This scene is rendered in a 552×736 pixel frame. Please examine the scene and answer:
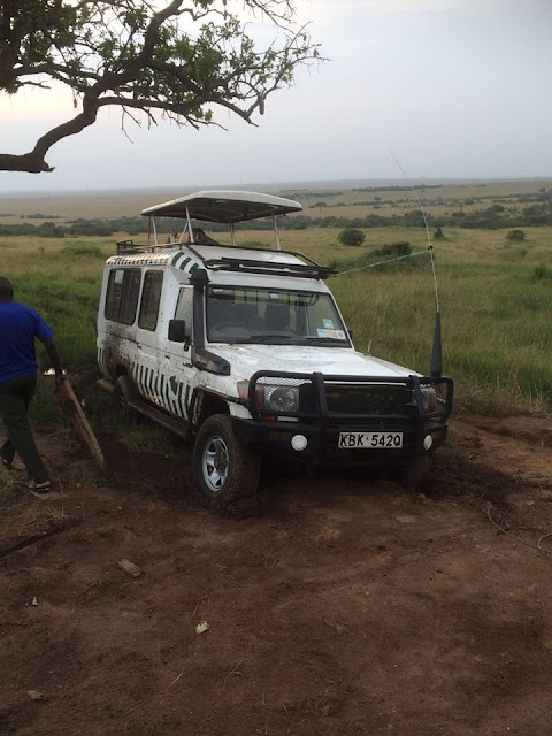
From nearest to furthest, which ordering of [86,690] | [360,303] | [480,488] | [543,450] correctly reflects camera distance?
1. [86,690]
2. [480,488]
3. [543,450]
4. [360,303]

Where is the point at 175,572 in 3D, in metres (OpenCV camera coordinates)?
(-0.60, 1.21, 4.19)

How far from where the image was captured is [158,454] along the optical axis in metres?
6.62

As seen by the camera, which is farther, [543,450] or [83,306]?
[83,306]

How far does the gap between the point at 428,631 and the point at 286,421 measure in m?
1.79

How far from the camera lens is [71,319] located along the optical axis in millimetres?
14047

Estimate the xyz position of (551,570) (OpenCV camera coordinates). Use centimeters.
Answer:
(167, 123, 429)

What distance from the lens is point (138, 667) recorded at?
3.22 m

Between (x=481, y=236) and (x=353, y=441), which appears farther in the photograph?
(x=481, y=236)

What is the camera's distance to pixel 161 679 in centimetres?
313

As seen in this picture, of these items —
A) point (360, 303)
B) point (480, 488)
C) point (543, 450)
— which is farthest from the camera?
point (360, 303)

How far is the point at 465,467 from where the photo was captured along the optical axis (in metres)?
6.38

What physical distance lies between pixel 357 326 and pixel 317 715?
10619 millimetres

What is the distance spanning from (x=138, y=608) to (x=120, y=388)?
421 cm

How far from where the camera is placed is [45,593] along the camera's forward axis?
3.94 m

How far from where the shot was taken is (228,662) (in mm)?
3254

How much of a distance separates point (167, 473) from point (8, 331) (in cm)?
175

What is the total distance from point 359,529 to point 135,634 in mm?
1807

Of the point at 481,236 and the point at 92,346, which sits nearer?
the point at 92,346

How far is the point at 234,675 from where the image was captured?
10.3ft

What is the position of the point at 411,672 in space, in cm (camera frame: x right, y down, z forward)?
(61, 138, 320)

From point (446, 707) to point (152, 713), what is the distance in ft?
4.02

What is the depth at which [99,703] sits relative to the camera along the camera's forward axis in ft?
9.74
